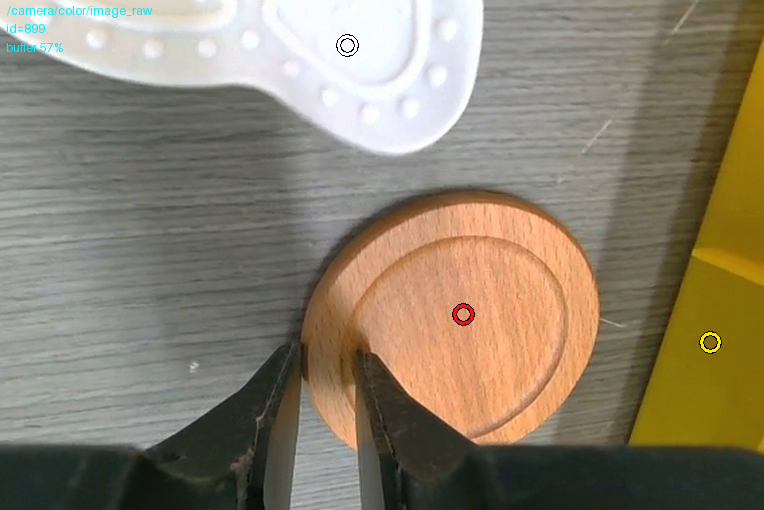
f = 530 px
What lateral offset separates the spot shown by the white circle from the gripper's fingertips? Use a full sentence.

The arm's lateral step to align the jaws with the spot shown by the white circle is 0.005 meters to the right.

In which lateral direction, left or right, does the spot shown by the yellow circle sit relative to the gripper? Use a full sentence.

Horizontally, the spot shown by the yellow circle is offset from the gripper to the right.

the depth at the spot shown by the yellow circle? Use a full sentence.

The z-distance from the camera to the spot shown by the yellow circle is 0.150 meters.

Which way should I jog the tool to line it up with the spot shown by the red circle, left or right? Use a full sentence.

Compared with the jaws, the spot shown by the red circle is off to the right.

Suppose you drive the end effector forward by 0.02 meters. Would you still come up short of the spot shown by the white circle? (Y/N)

Y

